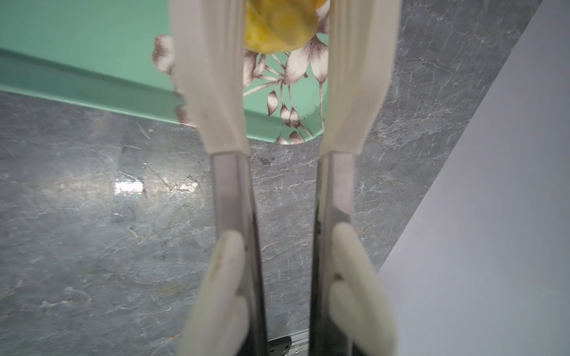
The spot at pixel (458, 335) lies at roughly 29.5 cm from the camera.
The spot at pixel (132, 121) sits 14.3 cm from the camera.
The spot at pixel (132, 121) lies at a distance from the spot at pixel (414, 119) of about 27.0 cm.
The range from the camera to the spot at pixel (372, 181) is 25.5 cm.
For the spot at pixel (311, 105) versus the spot at pixel (414, 119), the deeper object is the spot at pixel (414, 119).
The estimated depth of the spot at pixel (120, 304) from the camera is 22.1 cm.
